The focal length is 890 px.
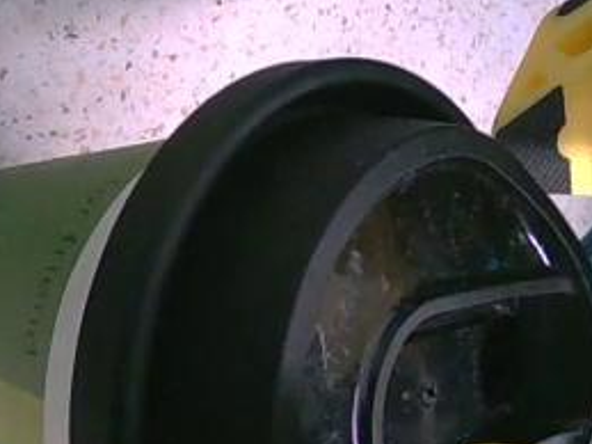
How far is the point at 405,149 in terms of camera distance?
10.7 centimetres

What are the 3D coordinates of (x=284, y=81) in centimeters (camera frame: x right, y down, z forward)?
(-0.2, -1.8, 11.3)

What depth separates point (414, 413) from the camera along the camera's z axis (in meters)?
0.12

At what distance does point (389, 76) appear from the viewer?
0.406 feet

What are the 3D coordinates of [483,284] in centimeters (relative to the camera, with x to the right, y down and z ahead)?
(2.5, 0.8, 12.3)

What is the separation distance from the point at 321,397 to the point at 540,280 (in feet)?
0.14

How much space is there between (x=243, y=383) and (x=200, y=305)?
0.01 meters

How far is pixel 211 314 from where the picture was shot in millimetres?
100

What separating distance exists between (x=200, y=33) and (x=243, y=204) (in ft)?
0.53

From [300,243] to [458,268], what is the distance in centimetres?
3.0

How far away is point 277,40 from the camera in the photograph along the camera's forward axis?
0.28m

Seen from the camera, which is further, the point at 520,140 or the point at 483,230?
the point at 520,140

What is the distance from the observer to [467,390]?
12.8 centimetres

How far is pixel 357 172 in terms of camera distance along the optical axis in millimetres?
104

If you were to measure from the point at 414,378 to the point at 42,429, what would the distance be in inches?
1.90

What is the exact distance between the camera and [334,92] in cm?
11.9

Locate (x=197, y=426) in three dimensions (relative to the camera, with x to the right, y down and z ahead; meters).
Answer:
(-0.011, 0.022, 0.097)

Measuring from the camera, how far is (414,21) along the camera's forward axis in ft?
1.10
